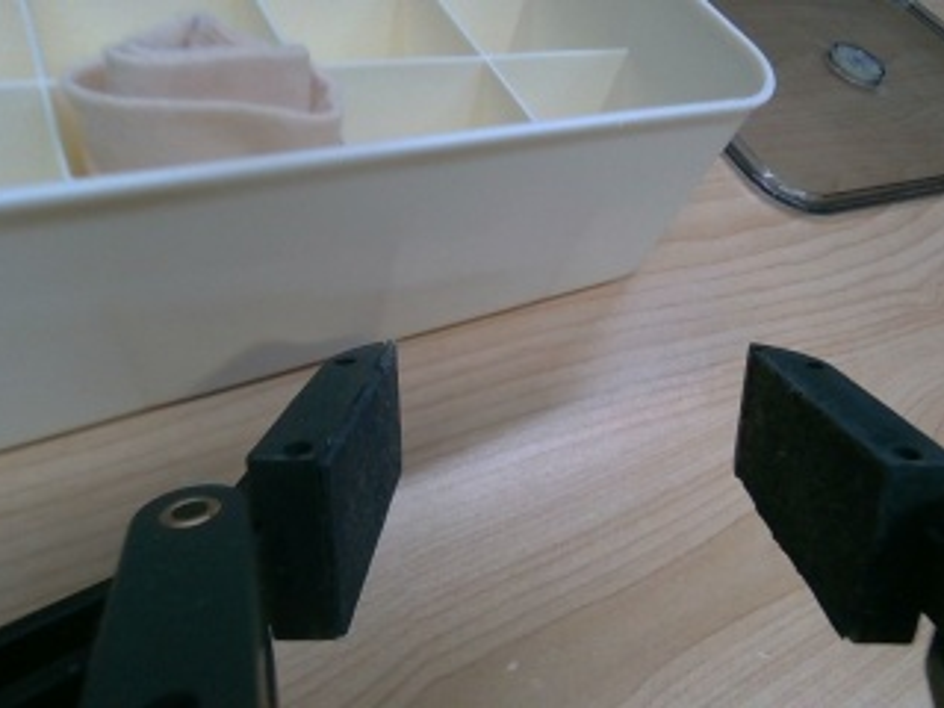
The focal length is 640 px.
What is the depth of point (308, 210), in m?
0.121
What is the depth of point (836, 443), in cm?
7.7
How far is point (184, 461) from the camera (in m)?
0.153
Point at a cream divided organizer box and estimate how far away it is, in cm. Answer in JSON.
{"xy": [98, 296], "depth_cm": 11.6}
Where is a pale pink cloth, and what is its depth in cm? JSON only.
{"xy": [196, 95], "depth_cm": 13.1}
